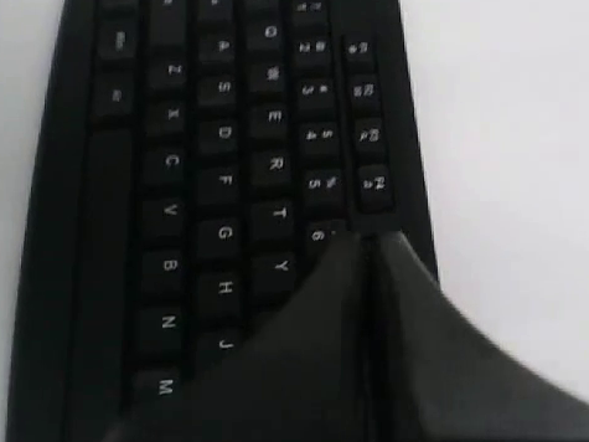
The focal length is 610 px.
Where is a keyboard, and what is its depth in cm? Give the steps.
Pixel: (230, 123)
Endpoints: (28, 216), (424, 191)
Apparent size = √((424 - 28)² + (216 - 191)²) = 397 px
Physical size ≈ 14.5 cm
Depth = focal length · physical size / apparent size = 610 · 14.5 / 397 = 22.3 cm
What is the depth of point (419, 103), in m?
0.26
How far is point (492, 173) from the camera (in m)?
0.25
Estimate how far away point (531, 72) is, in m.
0.27
